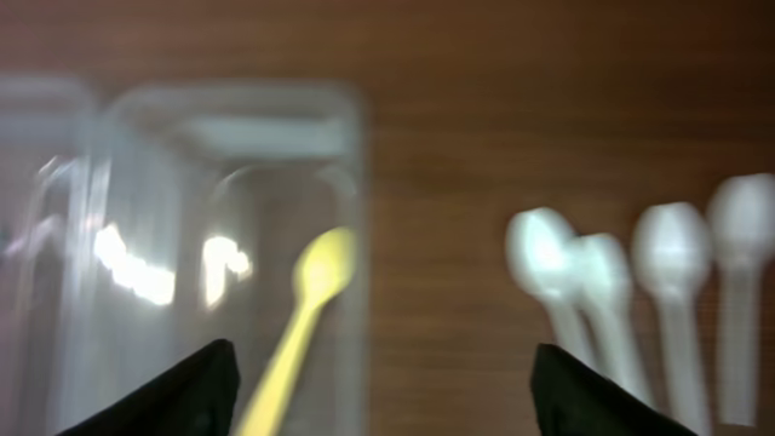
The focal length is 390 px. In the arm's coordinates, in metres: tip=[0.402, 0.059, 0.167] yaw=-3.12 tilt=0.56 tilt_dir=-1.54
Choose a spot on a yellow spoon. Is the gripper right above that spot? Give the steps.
Yellow spoon: pixel (323, 268)
Where the gripper would land: (387, 301)
Gap right in the image ≈ -0.045 m
Gap up in the image ≈ 0.022 m
Image right, in the arm's axes = (cos(yaw), sin(yaw)) = (cos(-3.12), sin(-3.12)) = (-1.000, -0.022)
Image up, in the arm's axes = (-sin(yaw), cos(yaw)) = (0.022, -1.000)
Move = gap right · image right + gap up · image up = -0.045 · (-1.000, -0.022) + 0.022 · (0.022, -1.000) = (0.045, -0.021) m
New position = tip + move = (0.402, 0.059) + (0.045, -0.021) = (0.447, 0.038) m
Distance to move = √(0.045² + (-0.021)²) = 0.050 m
Lined up (within 0.02 m)? 0.050 ≥ 0.02, so no
